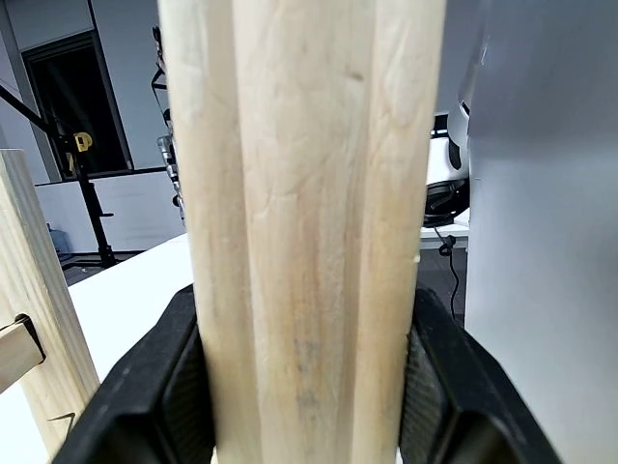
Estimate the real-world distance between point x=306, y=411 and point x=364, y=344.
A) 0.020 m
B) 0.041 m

A) 0.020 m

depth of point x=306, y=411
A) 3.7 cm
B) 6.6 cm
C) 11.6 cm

B) 6.6 cm

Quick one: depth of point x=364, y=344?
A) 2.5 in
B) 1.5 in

A) 2.5 in

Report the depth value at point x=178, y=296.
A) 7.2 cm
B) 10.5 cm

A) 7.2 cm

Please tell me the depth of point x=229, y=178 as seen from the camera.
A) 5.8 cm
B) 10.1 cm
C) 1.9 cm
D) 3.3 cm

A) 5.8 cm

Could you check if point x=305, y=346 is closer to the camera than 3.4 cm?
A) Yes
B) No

B) No

